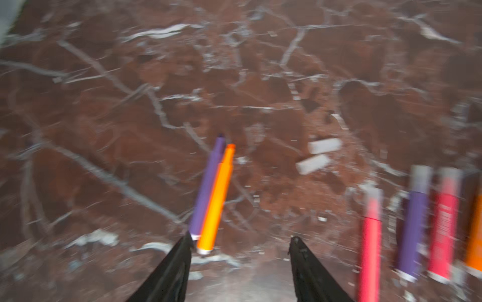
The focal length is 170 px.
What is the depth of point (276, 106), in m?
0.248
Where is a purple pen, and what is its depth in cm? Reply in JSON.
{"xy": [203, 198], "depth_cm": 20.2}
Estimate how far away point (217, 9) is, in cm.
28.3
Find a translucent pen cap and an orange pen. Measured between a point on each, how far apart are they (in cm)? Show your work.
Translucent pen cap: pixel (420, 173), depth ≈ 22.7 cm
Orange pen: pixel (221, 184), depth ≈ 20.7 cm
Gap across the image ≈ 26.6 cm
Depth gap = 22.7 − 20.7 = 2.0 cm
Total distance = √(gap across the image² + depth gap²) = √(26.6² + 2.0²) = 26.7 cm
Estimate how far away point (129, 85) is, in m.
0.243
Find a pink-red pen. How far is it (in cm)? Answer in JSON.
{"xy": [372, 223], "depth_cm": 20.6}
